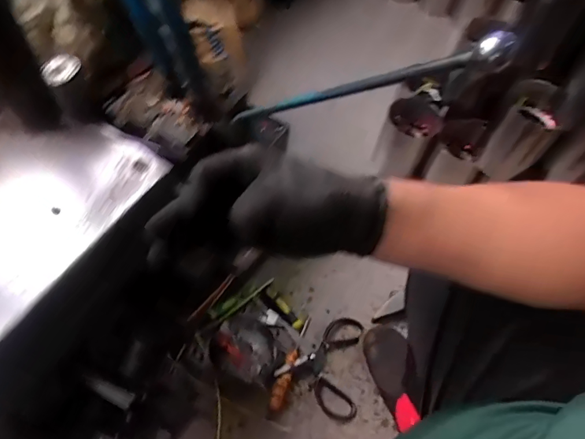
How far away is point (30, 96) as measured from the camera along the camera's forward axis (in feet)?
1.680

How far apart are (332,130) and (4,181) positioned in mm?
871

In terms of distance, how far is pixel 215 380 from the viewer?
2.711ft

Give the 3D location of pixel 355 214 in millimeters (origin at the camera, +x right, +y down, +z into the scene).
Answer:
(48, -4, 350)

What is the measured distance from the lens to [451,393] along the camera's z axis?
1.478 ft

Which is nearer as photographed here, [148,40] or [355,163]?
[148,40]

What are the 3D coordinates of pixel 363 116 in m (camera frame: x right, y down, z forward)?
(0.176, -0.255, 1.140)

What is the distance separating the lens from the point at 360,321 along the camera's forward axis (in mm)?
932

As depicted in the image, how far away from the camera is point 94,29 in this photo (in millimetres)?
683

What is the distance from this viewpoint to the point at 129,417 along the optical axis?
2.513 feet

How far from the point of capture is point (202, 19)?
1069mm

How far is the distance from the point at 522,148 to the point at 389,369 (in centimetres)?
48.3

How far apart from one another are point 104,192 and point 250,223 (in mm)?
270

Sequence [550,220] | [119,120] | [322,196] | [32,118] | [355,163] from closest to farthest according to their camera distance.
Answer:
[322,196], [550,220], [32,118], [119,120], [355,163]

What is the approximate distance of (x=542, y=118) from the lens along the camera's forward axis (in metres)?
0.871

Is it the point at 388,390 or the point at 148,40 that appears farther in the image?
the point at 388,390

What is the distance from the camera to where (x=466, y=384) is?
1.468 ft

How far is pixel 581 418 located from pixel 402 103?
0.861m

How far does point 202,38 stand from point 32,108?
55.3 cm

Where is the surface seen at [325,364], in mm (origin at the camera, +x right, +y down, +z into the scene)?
(62, 273, 862)

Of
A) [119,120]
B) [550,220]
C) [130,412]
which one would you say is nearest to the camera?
[550,220]

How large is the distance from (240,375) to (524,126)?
68.9 centimetres

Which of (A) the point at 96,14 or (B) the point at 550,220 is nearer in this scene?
(B) the point at 550,220
